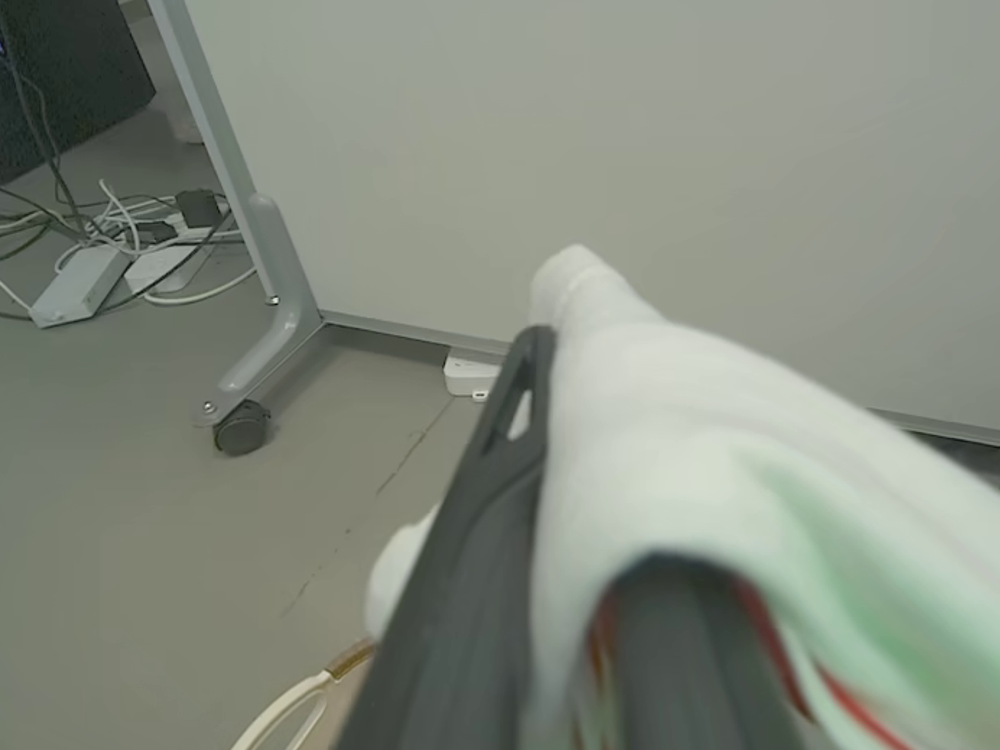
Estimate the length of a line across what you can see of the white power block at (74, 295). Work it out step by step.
Actual span ≈ 16.8 cm
Endpoints: (50, 326), (113, 247)
Span in the image = √((113 − 50)² + (326 − 247)²) = 101 px
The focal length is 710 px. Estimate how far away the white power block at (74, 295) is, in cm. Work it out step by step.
Depth = focal length × actual span / span in the image = 710 × 16.8 / 101 = 118.1 cm
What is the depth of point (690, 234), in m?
0.633
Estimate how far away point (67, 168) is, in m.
1.595
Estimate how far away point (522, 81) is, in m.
0.604
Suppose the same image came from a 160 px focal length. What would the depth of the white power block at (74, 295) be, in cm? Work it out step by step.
Depth = focal length × actual span / span in the image = 160 × 16.8 / 101 = 26.6 cm
